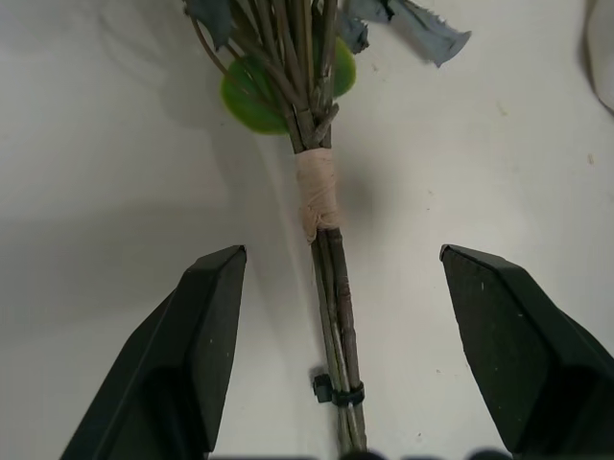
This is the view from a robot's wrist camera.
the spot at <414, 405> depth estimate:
15cm
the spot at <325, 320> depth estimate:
12cm
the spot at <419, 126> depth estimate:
14cm
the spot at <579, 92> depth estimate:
17cm
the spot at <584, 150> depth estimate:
17cm
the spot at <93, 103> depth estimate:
11cm
